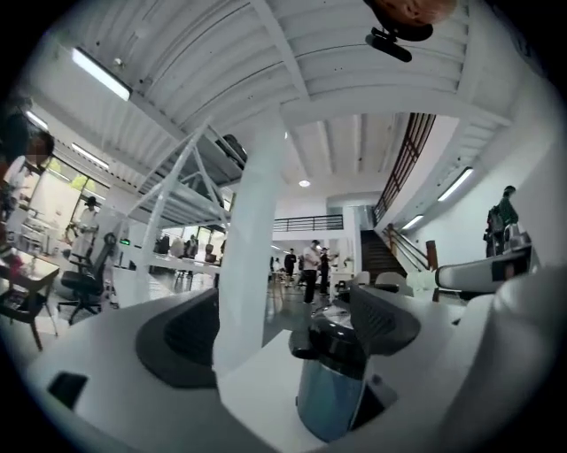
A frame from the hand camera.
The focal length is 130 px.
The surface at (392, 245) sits 3.77 m from the camera.
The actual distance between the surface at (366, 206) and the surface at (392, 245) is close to 3.38 m.
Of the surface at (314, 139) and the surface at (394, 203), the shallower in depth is the surface at (394, 203).
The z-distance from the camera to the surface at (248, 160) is 1.05 m.
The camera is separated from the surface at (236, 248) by 0.77 m.
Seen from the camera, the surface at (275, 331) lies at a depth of 1.62 m.
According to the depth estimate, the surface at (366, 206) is 6.61 m from the camera.
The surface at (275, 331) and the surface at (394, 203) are 4.52 m apart.
